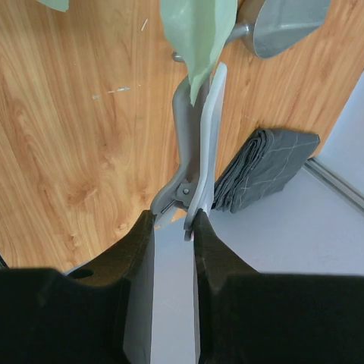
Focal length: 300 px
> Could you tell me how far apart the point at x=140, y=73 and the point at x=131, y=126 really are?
6.6 cm
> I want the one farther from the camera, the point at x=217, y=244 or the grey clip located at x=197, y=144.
the grey clip located at x=197, y=144
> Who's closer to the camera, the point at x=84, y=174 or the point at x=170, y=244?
the point at x=84, y=174
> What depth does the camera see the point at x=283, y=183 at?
69.6 cm
